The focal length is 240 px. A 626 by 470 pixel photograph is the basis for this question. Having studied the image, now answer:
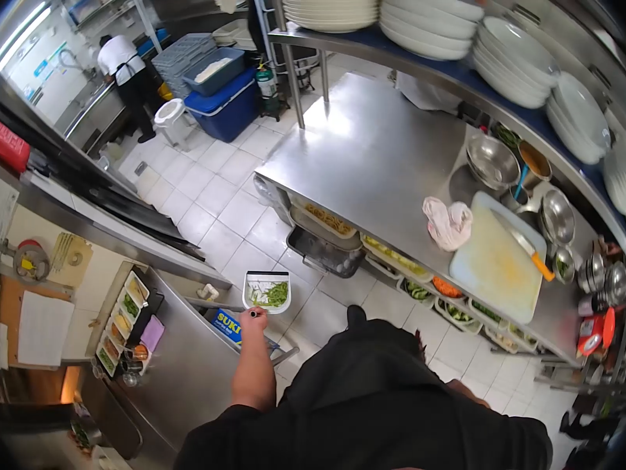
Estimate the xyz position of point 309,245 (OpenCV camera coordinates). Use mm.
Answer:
(-20, 55, 1311)

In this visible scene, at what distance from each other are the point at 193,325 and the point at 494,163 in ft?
4.779

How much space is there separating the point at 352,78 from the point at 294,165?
0.589 m

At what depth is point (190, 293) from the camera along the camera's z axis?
47.34 inches

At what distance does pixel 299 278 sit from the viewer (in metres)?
1.628

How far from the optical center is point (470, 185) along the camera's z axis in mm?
757

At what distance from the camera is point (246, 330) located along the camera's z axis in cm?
60.9

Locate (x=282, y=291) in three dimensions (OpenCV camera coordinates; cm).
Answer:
(-18.0, 33.4, 141.1)

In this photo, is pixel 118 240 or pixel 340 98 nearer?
pixel 118 240

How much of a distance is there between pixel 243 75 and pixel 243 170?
90.4 cm

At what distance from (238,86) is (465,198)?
1.949 meters

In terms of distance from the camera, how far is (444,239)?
0.654m

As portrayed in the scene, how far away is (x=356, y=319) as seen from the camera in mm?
1382

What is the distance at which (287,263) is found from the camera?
5.415 feet

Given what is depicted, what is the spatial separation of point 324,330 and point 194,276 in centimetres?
85.9

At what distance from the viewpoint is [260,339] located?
588 millimetres

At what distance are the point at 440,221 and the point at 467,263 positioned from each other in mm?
157

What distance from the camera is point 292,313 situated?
5.041 ft

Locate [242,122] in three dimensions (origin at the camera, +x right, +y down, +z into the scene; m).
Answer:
(-0.658, -1.055, 2.028)
